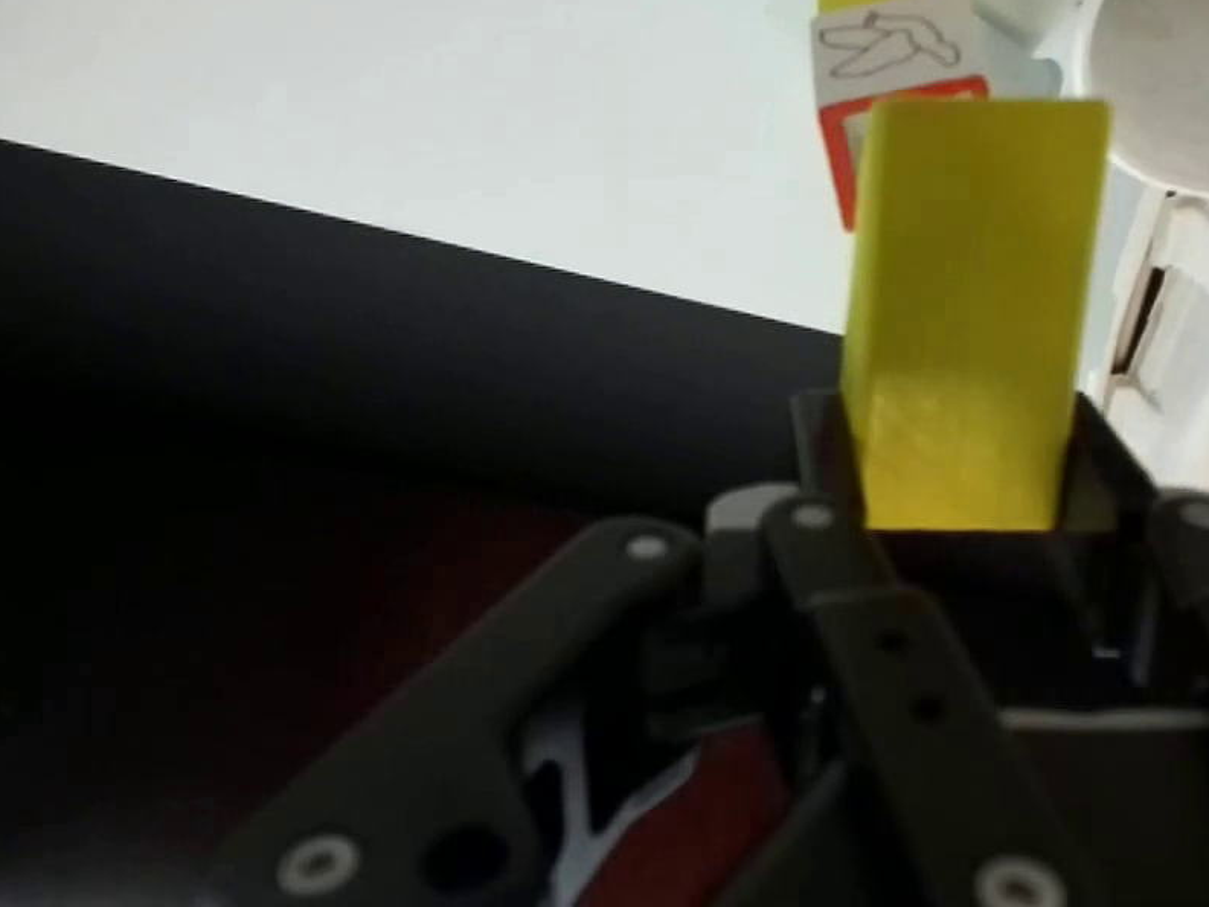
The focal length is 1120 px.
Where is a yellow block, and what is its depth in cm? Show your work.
Pixel: (979, 169)
Opposite edges: (949, 530), (989, 100)
Apparent span = sqrt((989 - 949)**2 + (530 - 100)**2) = 432 px
Physical span ~ 5.8 cm
Depth = focal length * physical span / apparent span = 1120 * 5.8 / 432 = 15.0 cm
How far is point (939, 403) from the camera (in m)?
0.150
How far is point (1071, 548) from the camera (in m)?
0.163
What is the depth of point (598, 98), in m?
0.370
